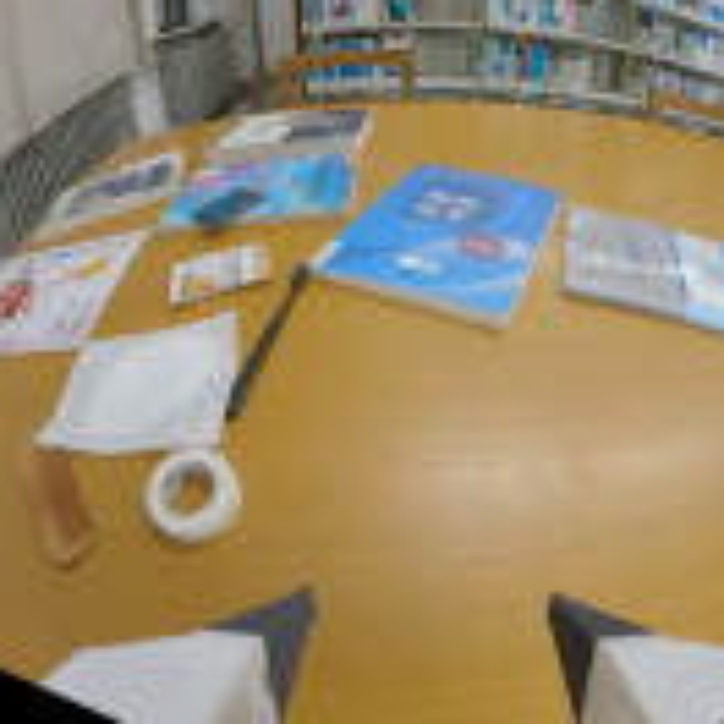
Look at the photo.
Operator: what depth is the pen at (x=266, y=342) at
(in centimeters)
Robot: 40.3
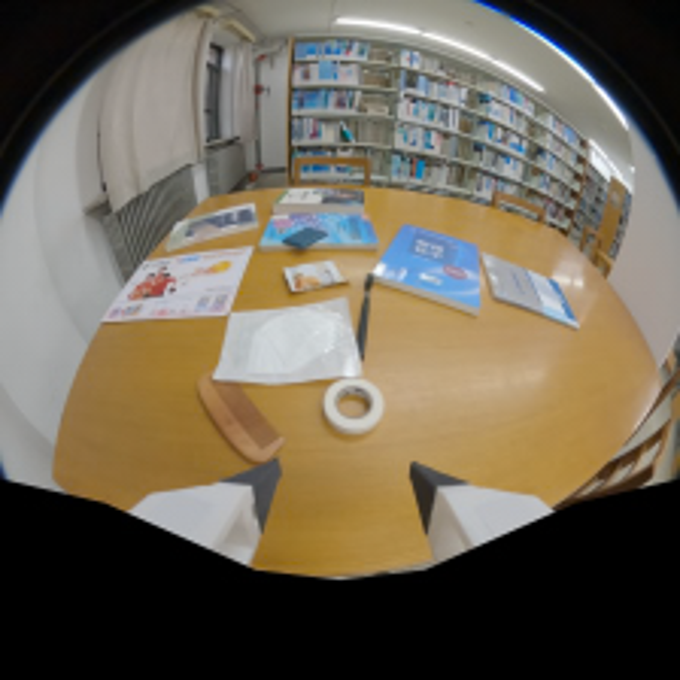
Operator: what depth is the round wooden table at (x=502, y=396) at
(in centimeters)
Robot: 30.8
